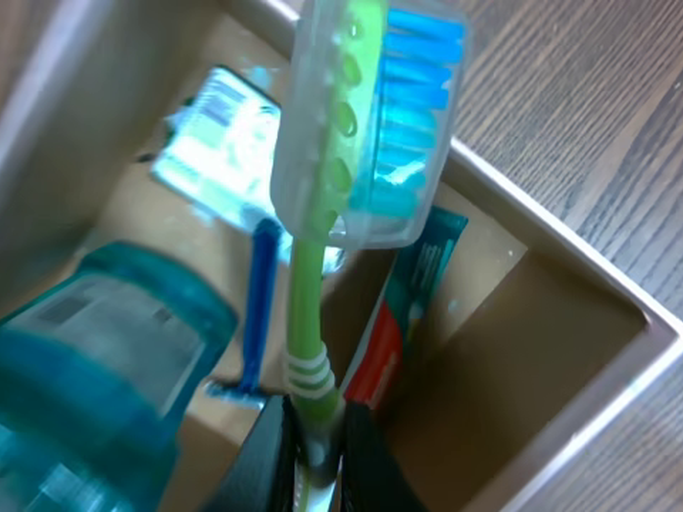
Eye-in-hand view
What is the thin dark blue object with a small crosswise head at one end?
It looks like a disposable razor.
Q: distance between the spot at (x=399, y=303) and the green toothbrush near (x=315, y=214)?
roughly 6.0 inches
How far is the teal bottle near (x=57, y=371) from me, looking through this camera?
roughly 4.9 inches
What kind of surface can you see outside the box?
It is a surface with a grey-brown wood grain.
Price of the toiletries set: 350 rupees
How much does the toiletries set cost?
350 rupees
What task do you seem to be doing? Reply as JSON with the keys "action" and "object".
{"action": "moving an item into or out of a box", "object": "toothbrush"}
